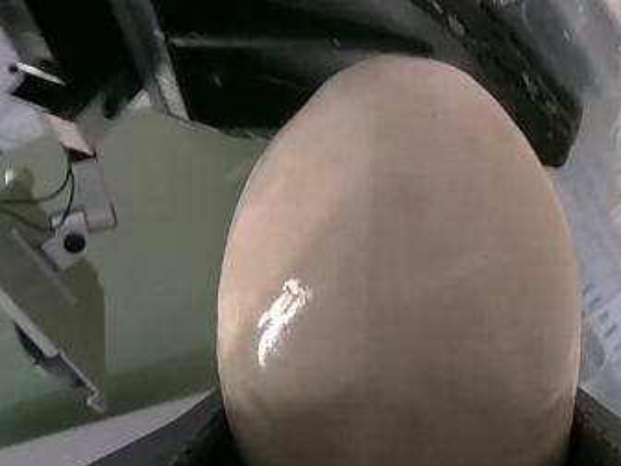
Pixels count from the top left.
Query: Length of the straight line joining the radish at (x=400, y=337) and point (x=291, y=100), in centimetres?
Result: 8.2 cm.
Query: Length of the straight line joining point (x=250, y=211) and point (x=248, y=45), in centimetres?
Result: 5.2 cm.
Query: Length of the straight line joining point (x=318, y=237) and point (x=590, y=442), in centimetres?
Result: 4.8 cm.
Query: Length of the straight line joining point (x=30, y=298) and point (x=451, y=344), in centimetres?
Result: 64.8 cm.
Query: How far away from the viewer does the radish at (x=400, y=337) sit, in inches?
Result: 3.8 in.
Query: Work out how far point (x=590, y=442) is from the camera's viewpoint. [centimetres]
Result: 9.5 cm.
